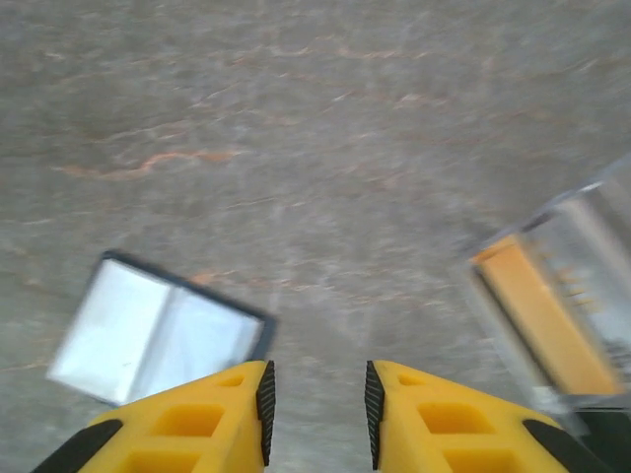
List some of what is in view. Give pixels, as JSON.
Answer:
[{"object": "clear box", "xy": [552, 305]}]

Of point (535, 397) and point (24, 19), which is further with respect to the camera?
point (24, 19)

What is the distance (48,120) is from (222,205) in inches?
8.06

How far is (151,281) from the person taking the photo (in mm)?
295

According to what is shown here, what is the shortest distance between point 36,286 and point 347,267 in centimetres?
26.7

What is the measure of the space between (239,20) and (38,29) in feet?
0.718

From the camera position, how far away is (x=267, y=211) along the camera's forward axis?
0.970ft

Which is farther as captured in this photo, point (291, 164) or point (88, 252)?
point (88, 252)

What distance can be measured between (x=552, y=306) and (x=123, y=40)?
16.16 inches

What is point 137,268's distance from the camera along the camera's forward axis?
306mm

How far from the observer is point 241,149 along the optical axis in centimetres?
31.1

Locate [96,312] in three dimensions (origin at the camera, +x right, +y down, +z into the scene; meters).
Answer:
(-0.174, 0.062, 0.298)

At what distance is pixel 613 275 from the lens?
174mm

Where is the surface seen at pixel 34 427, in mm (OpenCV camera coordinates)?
(-224, 152, 300)

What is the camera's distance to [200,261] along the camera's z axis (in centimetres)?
29.9

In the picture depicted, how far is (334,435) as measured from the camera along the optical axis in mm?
254

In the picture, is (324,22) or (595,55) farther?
(324,22)

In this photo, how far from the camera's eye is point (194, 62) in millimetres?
338
